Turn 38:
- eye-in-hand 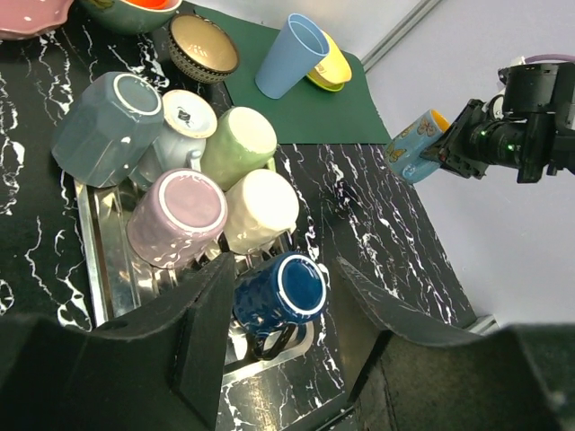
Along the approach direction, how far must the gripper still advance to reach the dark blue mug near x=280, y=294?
9.8 cm.
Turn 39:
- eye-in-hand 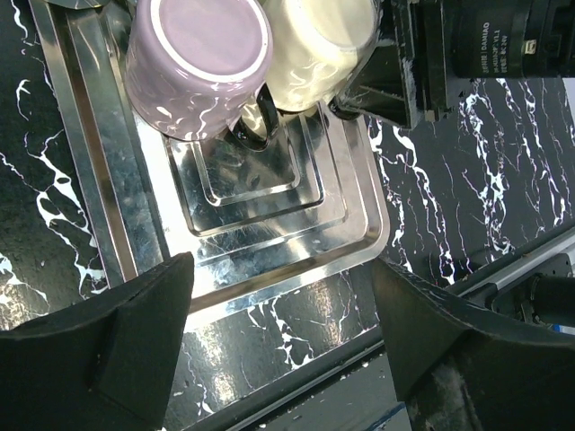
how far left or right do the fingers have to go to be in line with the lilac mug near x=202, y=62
Left 4.9 cm.
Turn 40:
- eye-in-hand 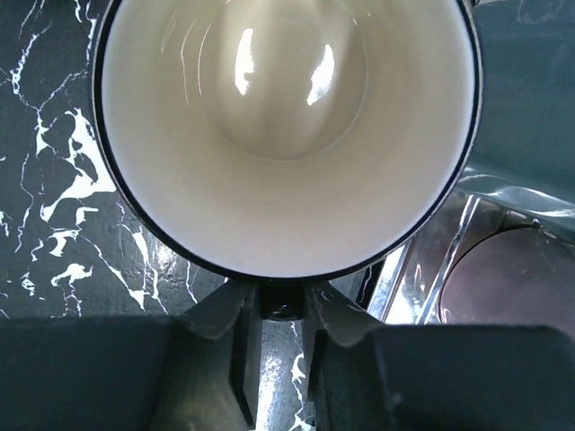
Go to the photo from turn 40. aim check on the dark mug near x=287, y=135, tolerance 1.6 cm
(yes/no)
No.
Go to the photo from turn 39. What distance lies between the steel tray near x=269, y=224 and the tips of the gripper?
15.8 cm.
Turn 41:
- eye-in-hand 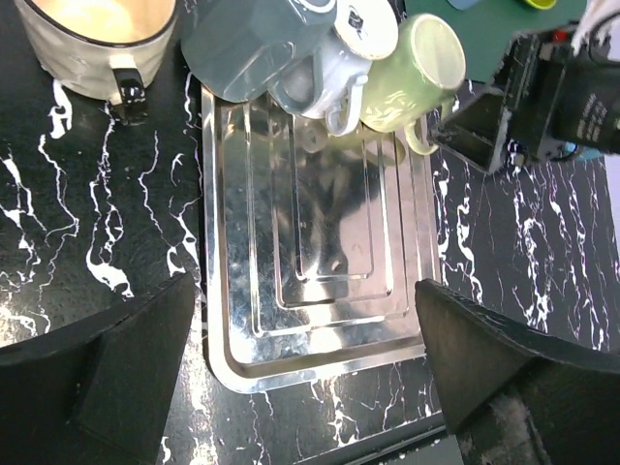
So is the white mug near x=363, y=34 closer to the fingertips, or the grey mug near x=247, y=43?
The grey mug.
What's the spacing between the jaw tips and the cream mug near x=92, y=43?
18.3 cm.
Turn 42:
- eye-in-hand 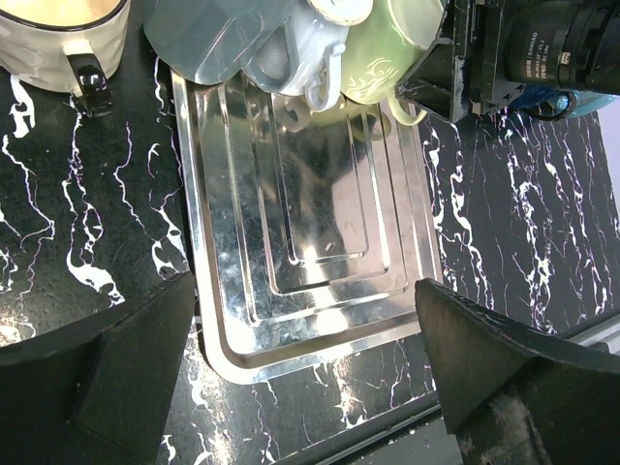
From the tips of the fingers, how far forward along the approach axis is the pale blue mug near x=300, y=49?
22.3 cm.
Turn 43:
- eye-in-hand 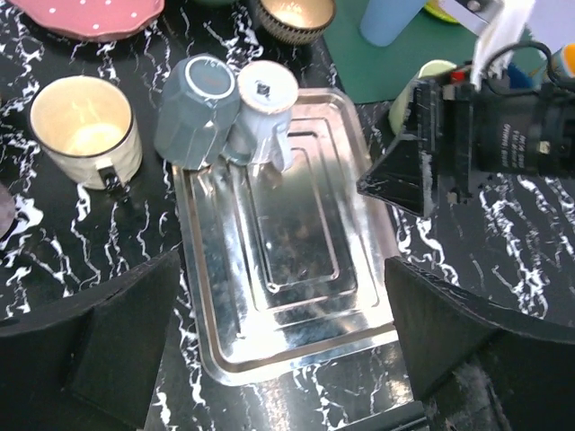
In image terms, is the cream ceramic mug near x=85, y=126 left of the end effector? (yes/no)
Yes.
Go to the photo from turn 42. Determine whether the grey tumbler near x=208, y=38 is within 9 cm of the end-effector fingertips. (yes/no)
No.
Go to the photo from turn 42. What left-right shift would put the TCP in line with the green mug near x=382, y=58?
Right 6.3 cm.
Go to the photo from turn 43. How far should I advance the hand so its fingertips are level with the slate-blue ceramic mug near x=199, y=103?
20.8 cm.
